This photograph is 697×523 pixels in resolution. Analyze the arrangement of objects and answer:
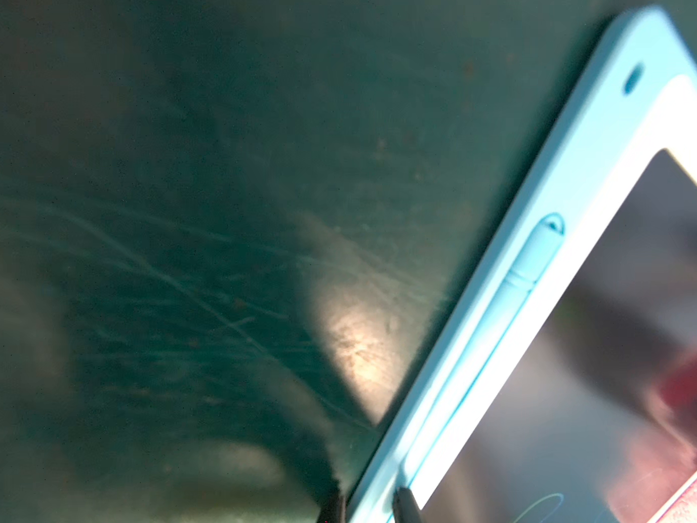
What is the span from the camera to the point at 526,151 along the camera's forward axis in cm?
6.2

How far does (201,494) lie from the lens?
7.6 cm

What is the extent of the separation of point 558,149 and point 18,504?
0.114m

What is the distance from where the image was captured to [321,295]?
0.063 m

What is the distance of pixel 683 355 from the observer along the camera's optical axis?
112mm

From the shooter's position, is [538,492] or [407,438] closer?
[407,438]

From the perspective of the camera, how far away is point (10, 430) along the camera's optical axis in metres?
0.057

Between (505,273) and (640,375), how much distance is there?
0.086 metres

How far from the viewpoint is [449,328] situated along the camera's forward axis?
0.247ft

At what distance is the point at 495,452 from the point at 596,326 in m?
0.047

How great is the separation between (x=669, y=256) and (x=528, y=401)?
53mm

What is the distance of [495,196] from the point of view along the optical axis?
6.5cm

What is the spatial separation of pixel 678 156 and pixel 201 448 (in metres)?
0.117

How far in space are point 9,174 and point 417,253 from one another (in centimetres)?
5.8

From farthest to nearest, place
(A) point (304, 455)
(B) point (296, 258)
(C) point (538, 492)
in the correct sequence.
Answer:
(C) point (538, 492), (A) point (304, 455), (B) point (296, 258)

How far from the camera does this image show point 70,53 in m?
0.041

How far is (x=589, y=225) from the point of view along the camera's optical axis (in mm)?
71

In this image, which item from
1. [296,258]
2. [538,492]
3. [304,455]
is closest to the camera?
[296,258]

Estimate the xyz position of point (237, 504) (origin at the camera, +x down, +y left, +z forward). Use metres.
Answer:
(0.054, 0.026, 0.081)

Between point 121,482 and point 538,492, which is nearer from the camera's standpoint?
point 121,482

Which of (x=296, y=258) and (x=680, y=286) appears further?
(x=680, y=286)

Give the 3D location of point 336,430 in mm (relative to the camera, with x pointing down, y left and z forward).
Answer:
(38, 3, 80)

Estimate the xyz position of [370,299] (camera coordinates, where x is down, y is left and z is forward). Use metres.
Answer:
(0.007, -0.005, 0.067)
